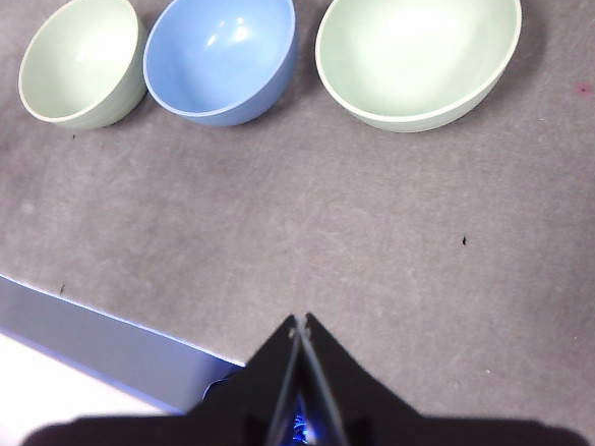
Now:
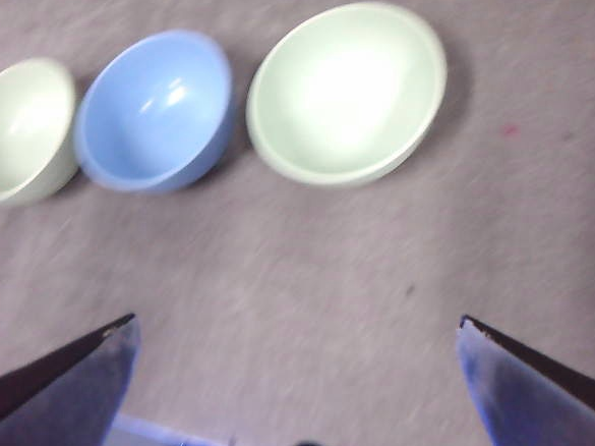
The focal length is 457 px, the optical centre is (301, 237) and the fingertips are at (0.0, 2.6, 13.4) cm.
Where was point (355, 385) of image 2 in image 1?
[399, 325]
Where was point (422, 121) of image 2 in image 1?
[494, 70]
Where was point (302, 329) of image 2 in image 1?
[350, 268]
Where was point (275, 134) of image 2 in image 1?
[337, 76]
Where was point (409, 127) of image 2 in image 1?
[478, 76]
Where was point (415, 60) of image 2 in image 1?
[488, 11]
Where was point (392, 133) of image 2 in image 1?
[458, 84]
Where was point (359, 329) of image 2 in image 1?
[408, 273]
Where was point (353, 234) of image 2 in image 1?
[410, 181]
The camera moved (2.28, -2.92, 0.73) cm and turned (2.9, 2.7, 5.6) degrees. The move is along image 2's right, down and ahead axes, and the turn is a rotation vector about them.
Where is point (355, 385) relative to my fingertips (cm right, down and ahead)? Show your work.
In image 1: (399, 325)
Lens distortion: small
Without the rotation = (399, 325) rotated by (-2.9, -2.7, -5.6) degrees = (387, 339)
Parallax in y = 339 - 385 = -46 px
Pixels from centre = 339 - 237 = 102 px
Depth = (focal length * move down - pixels from centre * move ahead) / parallax = (457 * (-2.92) - 102 * 0.73) / (-46) = (-1334.44 - 74.46) / (-46) = -1408.9 / (-46) = 30.6 cm
Right of the camera = (x - centre x) * depth / focal length = (355 - 301) * 30.6 / 457 = 3.6 cm
Down from the camera = (y - centre y) * depth / focal length = (385 - 237) * 30.6 / 457 = 9.9 cm
Offset = (right, down, depth) - fingertips = (3.6, 9.9, 30.6) - (0.0, 2.6, 13.4) = (3.6, 7.3, 17.2) cm
Is that point where the fingertips would close? no
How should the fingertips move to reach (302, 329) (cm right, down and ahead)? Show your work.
In image 1: (350, 268)
Lens distortion: small
Without the rotation = (350, 268) rotated by (-2.9, -2.7, -5.6) degrees = (332, 287)
Parallax in y = 287 - 329 = -42 px
Pixels from centre = 287 - 237 = 50 px
Depth = (focal length * move down - pixels from centre * move ahead) / parallax = (457 * (-2.92) - 50 * 0.73) / (-42) = (-1334.44 - 36.5) / (-42) = -1370.94 / (-42) = 32.6 cm
Right of the camera = (x - centre x) * depth / focal length = (302 - 301) * 32.6 / 457 = 0.1 cm
Down from the camera = (y - centre y) * depth / focal length = (329 - 237) * 32.6 / 457 = 6.6 cm
Offset = (right, down, depth) - fingertips = (0.1, 6.6, 32.6) - (0.0, 2.6, 13.4) = (0.1, 4.0, 19.2) cm
Is that point where the fingertips would close? no
